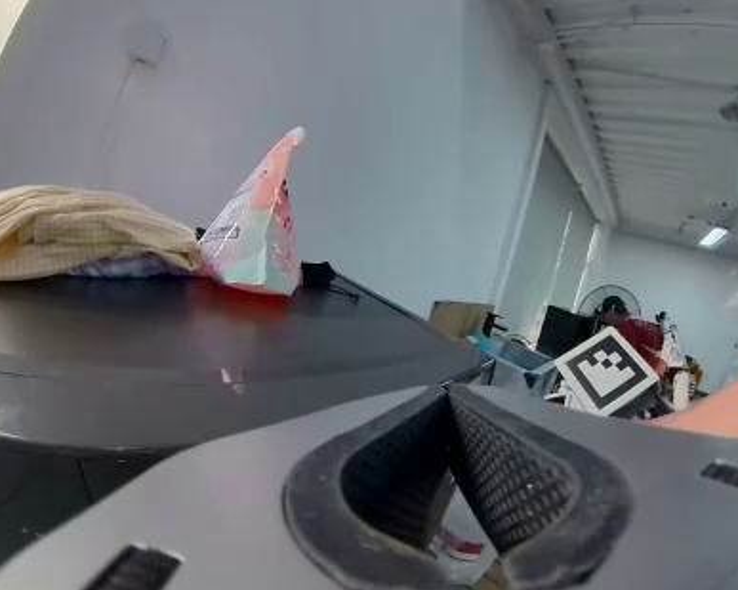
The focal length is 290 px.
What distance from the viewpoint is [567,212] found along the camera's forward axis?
2628 mm

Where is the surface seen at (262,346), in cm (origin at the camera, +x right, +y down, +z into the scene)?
(-9.2, 4.5, 25.4)

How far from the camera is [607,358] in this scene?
7.32 inches

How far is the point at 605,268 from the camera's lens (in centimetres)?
357.4

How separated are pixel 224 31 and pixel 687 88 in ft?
8.747

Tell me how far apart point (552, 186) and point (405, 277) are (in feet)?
6.721

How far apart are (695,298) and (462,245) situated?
4.354 metres

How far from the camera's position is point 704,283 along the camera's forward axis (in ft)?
7.949

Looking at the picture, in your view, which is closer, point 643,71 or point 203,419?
point 203,419

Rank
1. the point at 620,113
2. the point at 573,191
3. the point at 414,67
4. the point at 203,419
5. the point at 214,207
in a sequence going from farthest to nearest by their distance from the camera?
the point at 573,191 > the point at 620,113 > the point at 414,67 > the point at 214,207 > the point at 203,419

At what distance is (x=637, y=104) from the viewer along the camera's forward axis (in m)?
1.307

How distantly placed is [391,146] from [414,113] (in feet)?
0.591

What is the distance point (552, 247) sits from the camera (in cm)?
259.0

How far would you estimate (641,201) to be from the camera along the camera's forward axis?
2.774 metres

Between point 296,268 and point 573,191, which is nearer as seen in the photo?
point 296,268

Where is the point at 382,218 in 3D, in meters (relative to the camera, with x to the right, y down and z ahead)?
(0.045, -0.293, 1.091)

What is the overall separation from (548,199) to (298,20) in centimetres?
248.6

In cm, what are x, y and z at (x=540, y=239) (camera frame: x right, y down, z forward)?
(160.4, -50.2, 234.7)

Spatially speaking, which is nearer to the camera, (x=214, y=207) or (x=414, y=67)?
(x=214, y=207)

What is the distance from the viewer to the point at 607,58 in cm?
109.8

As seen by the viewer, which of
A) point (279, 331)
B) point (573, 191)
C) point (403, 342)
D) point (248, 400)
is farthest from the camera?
point (573, 191)

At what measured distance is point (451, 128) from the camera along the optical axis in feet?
3.678

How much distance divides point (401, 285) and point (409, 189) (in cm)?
41.5
